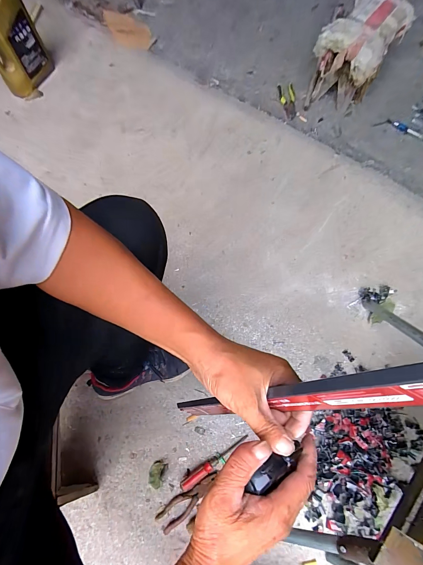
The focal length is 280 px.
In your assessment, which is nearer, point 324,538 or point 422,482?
point 422,482

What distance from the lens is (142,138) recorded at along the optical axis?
44.51 inches

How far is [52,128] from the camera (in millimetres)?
1180

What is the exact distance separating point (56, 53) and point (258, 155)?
1.020 meters

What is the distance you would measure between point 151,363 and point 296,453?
0.475 meters

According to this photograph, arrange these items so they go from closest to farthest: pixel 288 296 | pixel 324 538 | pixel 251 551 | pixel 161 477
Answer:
pixel 251 551 → pixel 324 538 → pixel 161 477 → pixel 288 296

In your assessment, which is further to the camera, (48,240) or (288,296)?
(288,296)

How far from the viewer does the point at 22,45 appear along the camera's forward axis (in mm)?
1184

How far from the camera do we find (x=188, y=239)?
932 millimetres

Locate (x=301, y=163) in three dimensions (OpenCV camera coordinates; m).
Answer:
(0.299, -0.369, 1.046)

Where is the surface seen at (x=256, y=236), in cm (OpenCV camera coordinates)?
(13.5, -12.1, 91.5)

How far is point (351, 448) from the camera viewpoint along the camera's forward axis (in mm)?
625

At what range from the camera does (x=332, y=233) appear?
36.27 inches

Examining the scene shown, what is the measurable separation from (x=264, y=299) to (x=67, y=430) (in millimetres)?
651

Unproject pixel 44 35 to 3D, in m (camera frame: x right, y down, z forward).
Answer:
(-0.717, -1.003, 1.409)

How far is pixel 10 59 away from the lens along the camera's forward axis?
3.853ft

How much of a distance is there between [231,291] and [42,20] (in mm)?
1491

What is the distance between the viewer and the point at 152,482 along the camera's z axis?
1.975ft

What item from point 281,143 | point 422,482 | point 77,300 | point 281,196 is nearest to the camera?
point 77,300

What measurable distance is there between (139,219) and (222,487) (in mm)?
346

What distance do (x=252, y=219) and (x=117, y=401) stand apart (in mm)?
681

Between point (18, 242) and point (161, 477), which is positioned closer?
point (18, 242)

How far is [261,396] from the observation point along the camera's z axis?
0.262 m
